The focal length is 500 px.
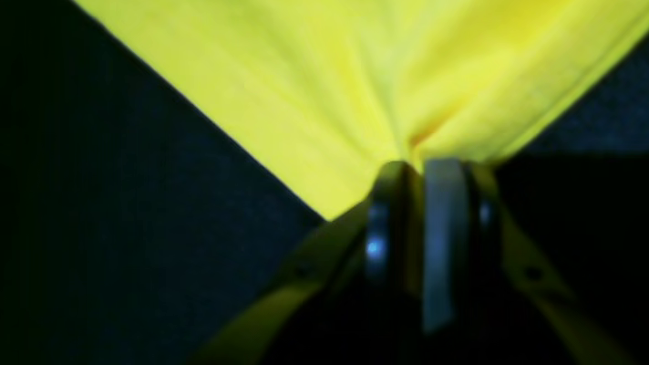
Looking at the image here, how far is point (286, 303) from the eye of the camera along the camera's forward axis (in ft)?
0.261

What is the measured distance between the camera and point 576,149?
3.89 inches

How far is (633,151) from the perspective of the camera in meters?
0.093

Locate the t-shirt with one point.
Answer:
(382, 17)

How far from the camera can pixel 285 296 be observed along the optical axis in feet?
0.269
